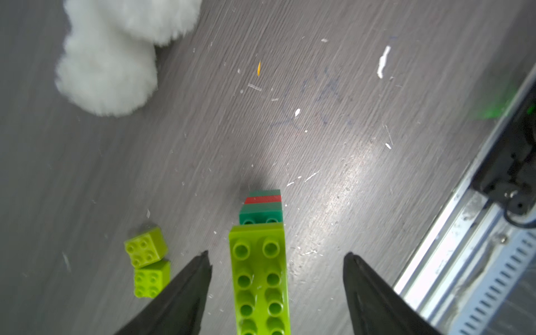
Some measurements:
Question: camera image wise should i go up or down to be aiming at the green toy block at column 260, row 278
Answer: down

